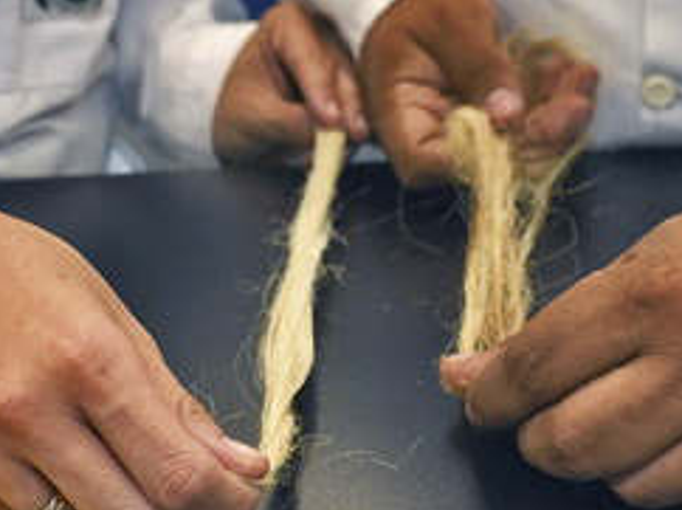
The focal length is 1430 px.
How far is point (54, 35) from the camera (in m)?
0.77
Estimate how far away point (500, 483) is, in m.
0.49
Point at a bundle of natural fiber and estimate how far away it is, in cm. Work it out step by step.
Pixel: (297, 308)
Opposite edges: (266, 486), (328, 131)
Apparent size = sqrt((328 - 266)^2 + (486 - 131)^2) = 360 px
Real size ≈ 14.1 cm
Depth = focal length * real size / apparent size = 1430 * 14.1 / 360 = 56.0 cm
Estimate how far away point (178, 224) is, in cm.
66.2
